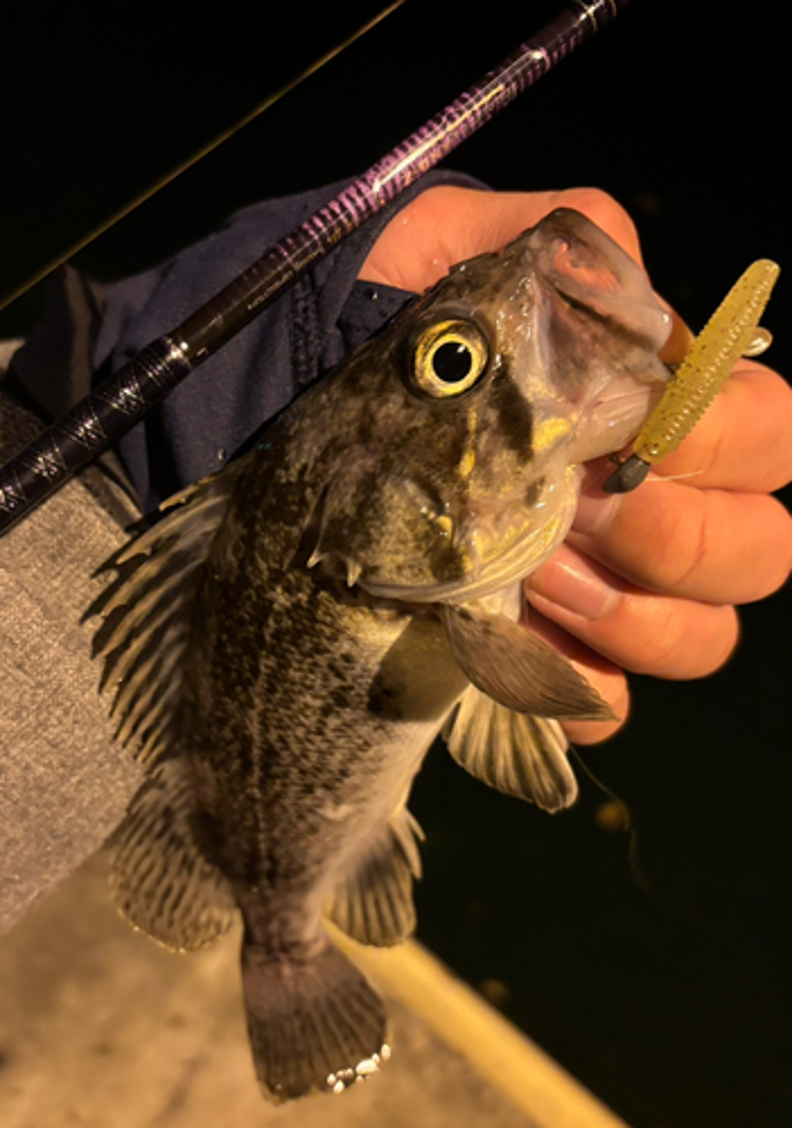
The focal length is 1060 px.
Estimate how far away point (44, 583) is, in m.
0.255
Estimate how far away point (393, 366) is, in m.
0.198
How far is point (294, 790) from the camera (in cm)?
24.2
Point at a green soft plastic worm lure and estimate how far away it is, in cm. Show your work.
Location: (702, 373)
Opposite edges: (619, 492), (775, 265)
Span in pixels = sqrt((775 - 619)**2 + (492 - 265)**2) = 275 px
True span ~ 4.8 cm
Distance from the camera = focal length * true span / span in pixels = 1060 * 4.8 / 275 = 18.5 cm
